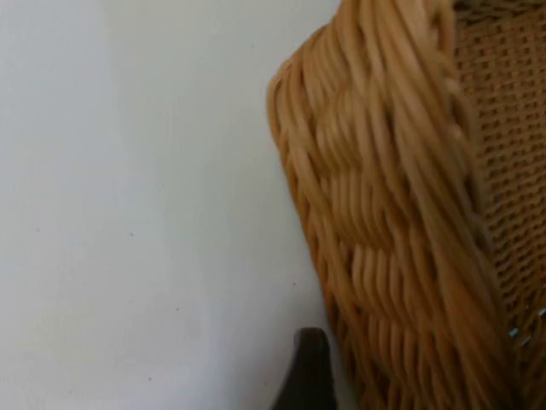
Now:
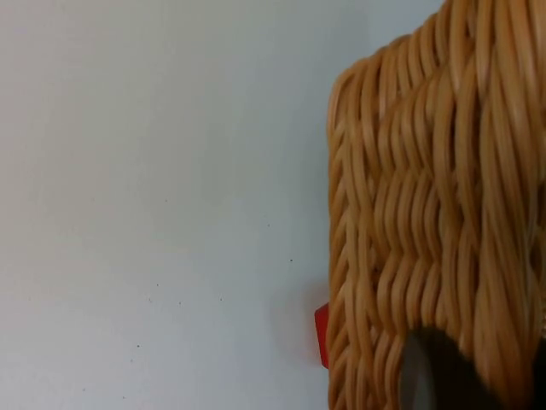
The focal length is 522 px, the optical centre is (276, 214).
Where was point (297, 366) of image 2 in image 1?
out of view
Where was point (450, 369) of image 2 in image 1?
on the gripper
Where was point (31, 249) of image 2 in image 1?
out of view
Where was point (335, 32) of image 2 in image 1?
out of view
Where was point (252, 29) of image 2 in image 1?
out of view
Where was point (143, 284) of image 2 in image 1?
out of view
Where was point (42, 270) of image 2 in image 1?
out of view
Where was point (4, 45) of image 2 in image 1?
out of view
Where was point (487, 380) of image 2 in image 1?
on the gripper
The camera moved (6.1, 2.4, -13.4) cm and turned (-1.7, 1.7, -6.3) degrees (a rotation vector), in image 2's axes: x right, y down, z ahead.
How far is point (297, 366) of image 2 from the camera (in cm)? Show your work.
In image 1: out of view, so can't triangulate
Depth by eye ≈ 38.4 cm
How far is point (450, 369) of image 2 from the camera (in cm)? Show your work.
In image 1: it moves with the camera, so can't triangulate
Depth by eye ≈ 9.6 cm
